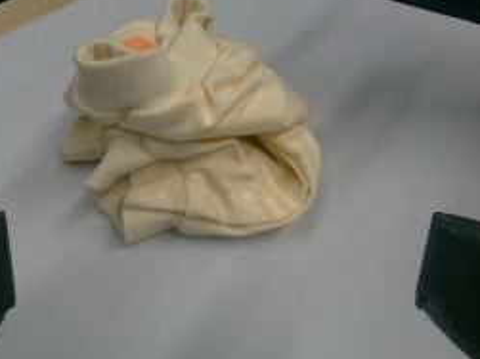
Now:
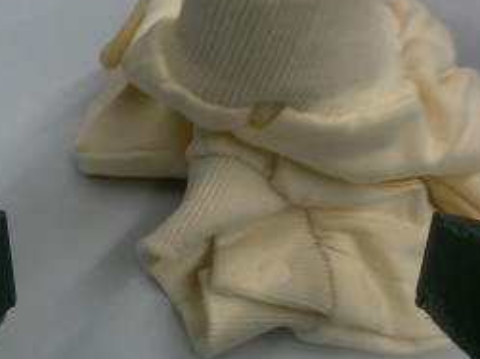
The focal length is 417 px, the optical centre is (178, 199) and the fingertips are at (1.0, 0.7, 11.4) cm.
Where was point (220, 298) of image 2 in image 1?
[130, 211]
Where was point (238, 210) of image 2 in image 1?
[127, 161]
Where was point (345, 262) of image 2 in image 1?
[195, 186]
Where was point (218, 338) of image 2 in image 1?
[130, 231]
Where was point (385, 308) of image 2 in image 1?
[222, 209]
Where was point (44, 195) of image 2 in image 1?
[44, 176]
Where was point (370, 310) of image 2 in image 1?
[209, 209]
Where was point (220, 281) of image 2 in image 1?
[127, 201]
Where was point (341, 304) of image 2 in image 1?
[189, 206]
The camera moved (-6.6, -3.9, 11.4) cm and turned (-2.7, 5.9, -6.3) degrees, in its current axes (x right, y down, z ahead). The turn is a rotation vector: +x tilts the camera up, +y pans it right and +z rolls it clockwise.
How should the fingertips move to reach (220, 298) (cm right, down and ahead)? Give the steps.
Same point in image 1: (130, 211)
Lens distortion: small
Corrected for the turn = (130, 211) rotated by (2.7, -5.9, 6.3) degrees = (86, 184)
Parallax in x = 86 − 220 = -134 px
Pixels from centre = 86 − 178 = -92 px
Depth = (focal length × move right − pixels from centre × move ahead) ÷ parallax = (417 × (-6.6) − (-92) × 11.4) ÷ (-134) = (-2752.2 − (-1048.8)) ÷ (-134) = -1703.4 ÷ (-134) = 12.7 cm
Right of the camera = (x − centre x) × depth ÷ focal length = (220 − 178) × 12.7 ÷ 417 = 1.3 cm
Down from the camera = (y − centre y) × depth ÷ focal length = (298 − 199) × 12.7 ÷ 417 = 3.0 cm
Offset = (right, down, depth) − fingertips = (1.3, 3.0, 12.7) − (1.0, 0.7, 11.4) = (0.3, 2.3, 1.3) cm
Between the fingers? no
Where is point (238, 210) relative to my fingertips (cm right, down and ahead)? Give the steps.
Same point in image 1: (127, 161)
Lens distortion: small
Corrected for the turn = (127, 161) rotated by (2.7, -5.9, 6.3) degrees = (88, 132)
Parallax in x = 88 − 238 = -150 px
Pixels from centre = 88 − 178 = -90 px
Depth = (focal length × move right − pixels from centre × move ahead) ÷ parallax = (417 × (-6.6) − (-90) × 11.4) ÷ (-150) = (-2752.2 − (-1026)) ÷ (-150) = -1726.2 ÷ (-150) = 11.5 cm
Right of the camera = (x − centre x) × depth ÷ focal length = (238 − 178) × 11.5 ÷ 417 = 1.7 cm
Down from the camera = (y − centre y) × depth ÷ focal length = (210 − 199) × 11.5 ÷ 417 = 0.3 cm
Offset = (right, down, depth) − fingertips = (1.7, 0.3, 11.5) − (1.0, 0.7, 11.4) = (0.7, -0.4, 0.1) cm
Between the fingers? yes
